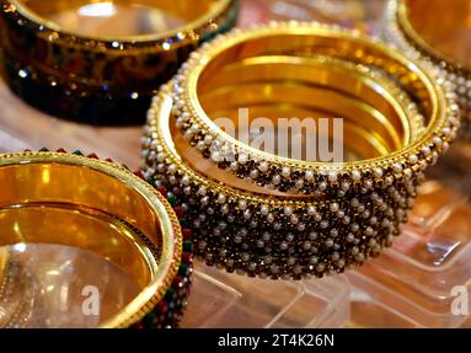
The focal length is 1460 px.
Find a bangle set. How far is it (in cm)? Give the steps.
Location: (273, 192)
Opposite edges: (145, 170), (455, 128)
Apparent size = sqrt((455 - 145)^2 + (170 - 128)^2) = 313 px
Real size ≈ 7.8 cm
Depth = focal length * real size / apparent size = 1460 * 7.8 / 313 = 36.4 cm
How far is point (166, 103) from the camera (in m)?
0.380
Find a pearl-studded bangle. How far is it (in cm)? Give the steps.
Location: (306, 170)
Opposite edges: (174, 94), (456, 123)
Apparent size = sqrt((456 - 174)^2 + (123 - 94)^2) = 283 px
Real size ≈ 7.2 cm
Depth = focal length * real size / apparent size = 1460 * 7.2 / 283 = 37.1 cm
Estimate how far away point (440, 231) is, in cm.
39.8
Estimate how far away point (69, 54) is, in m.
0.386
